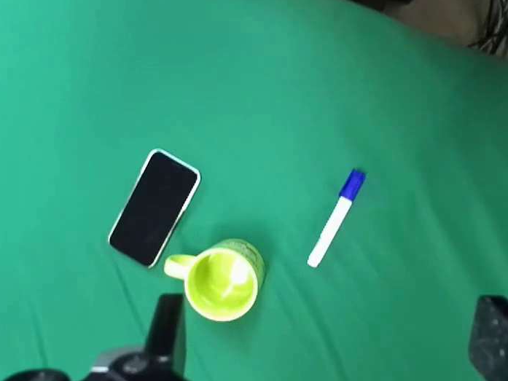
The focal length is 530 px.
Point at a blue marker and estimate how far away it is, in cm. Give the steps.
Position in the image: (356, 178)
Endpoints: (311, 266), (360, 170)
Apparent size = sqrt((360 - 311)**2 + (266 - 170)**2) = 108 px
True size ~ 13.4 cm
Distance from the camera = focal length * true size / apparent size = 530 * 13.4 / 108 = 65.8 cm
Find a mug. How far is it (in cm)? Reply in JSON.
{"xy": [220, 275], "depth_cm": 70.7}
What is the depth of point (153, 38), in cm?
68.0
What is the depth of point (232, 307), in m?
0.657
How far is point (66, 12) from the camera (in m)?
0.693
